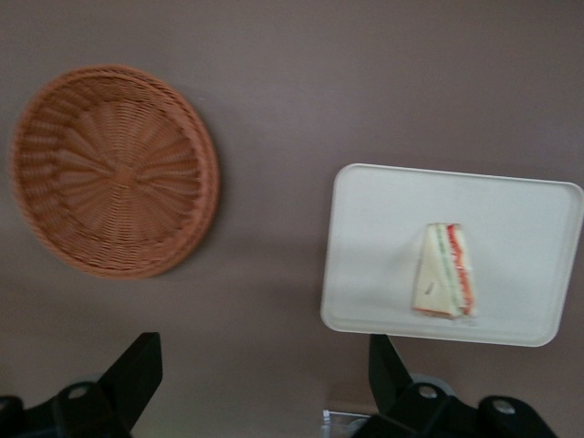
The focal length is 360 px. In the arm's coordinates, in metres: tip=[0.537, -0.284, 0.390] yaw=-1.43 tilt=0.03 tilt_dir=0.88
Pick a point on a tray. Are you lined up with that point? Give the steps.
Tray: at (365, 274)
Where the gripper would land: (291, 222)
Error right in the picture ≈ 0.115 m
Error up in the picture ≈ -0.083 m
Picture right, in the arm's axes = (cos(yaw), sin(yaw)) = (cos(-1.43), sin(-1.43)) = (0.140, -0.990)
Picture up, in the arm's axes = (-sin(yaw), cos(yaw)) = (0.990, 0.140)
Move = error right · picture right + error up · picture up = 0.115 · (0.140, -0.990) + (-0.083) · (0.990, 0.140) = (-0.066, -0.125) m
New position = tip + move = (0.537, -0.284) + (-0.066, -0.125) = (0.471, -0.409) m
Distance to move = √((-0.066)² + (-0.125)²) = 0.141 m
Lined up (within 0.02 m)? 0.141 ≥ 0.02, so no
